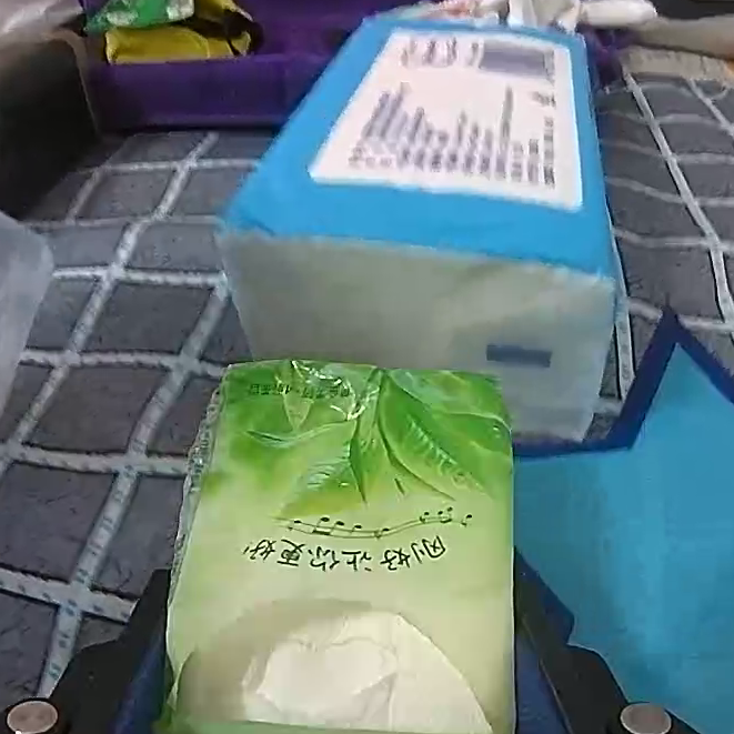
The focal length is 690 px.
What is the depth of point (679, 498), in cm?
15.1
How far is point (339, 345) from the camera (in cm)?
16.6
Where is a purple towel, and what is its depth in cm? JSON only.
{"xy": [303, 10], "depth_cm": 41.6}
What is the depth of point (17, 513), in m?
0.17
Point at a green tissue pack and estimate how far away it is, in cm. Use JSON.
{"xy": [340, 586], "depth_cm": 10.2}
